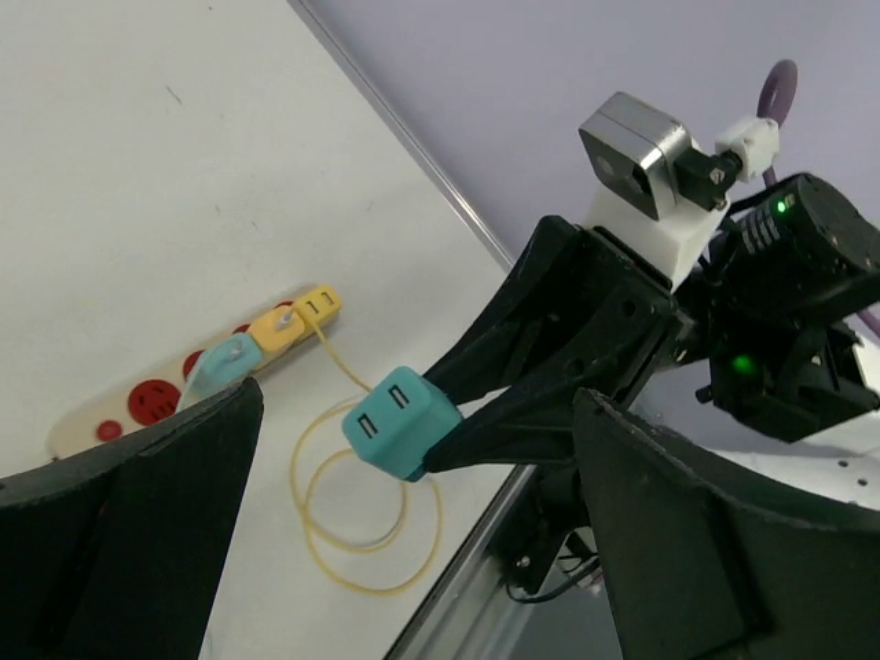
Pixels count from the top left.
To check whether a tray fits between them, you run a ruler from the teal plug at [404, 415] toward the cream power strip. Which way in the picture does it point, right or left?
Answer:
Left
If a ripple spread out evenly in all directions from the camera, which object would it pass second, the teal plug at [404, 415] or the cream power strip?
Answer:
The cream power strip
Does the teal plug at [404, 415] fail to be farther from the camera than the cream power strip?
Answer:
Yes
